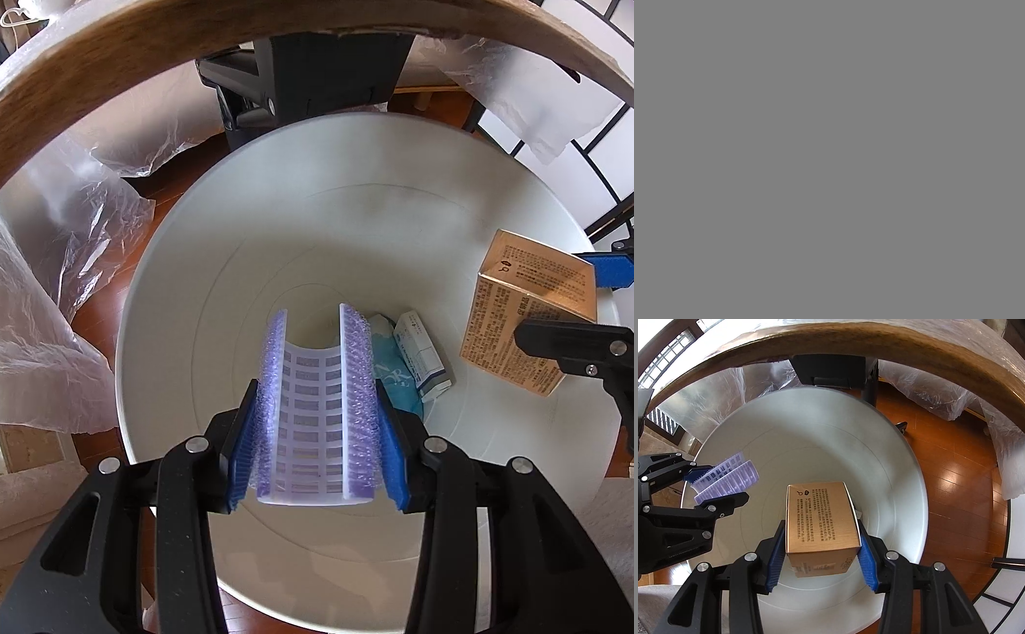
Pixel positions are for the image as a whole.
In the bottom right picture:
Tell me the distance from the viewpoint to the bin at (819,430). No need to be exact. Around 8 inches
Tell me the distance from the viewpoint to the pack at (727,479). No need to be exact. Around 5 inches
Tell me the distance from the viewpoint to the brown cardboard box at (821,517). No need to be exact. Around 4 inches
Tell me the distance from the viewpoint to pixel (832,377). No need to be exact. Around 6 inches
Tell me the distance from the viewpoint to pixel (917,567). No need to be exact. Around 3 inches
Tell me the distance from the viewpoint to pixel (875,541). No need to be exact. Around 4 inches
